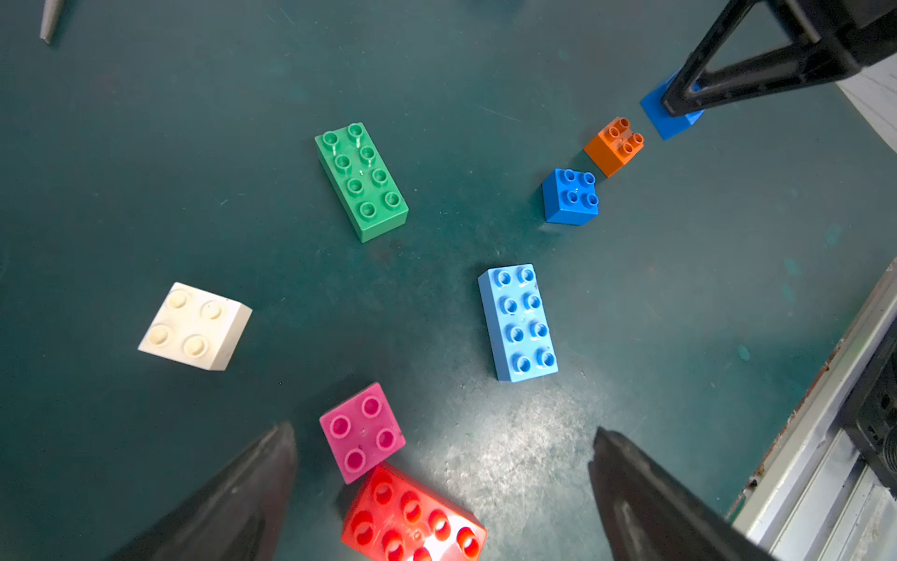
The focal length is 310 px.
From the camera's view, the red brick @ column 412, row 521 is located, with respect to the hand, on the left.
compared to the pink brick @ column 361, row 433, the cream brick @ column 195, row 326 is more to the left in this shot.
the on-screen vertical direction for getting the red brick @ column 412, row 521 to the cream brick @ column 195, row 326 is up
The cream brick @ column 195, row 326, when compared with the green brick @ column 361, row 180 in the photo, sits on the left.
Direction to move the gripper sideways, toward the long light blue brick @ column 519, row 321: right.
Vertical direction in the photo, the pink brick @ column 361, row 433 to the long light blue brick @ column 519, row 321: up.
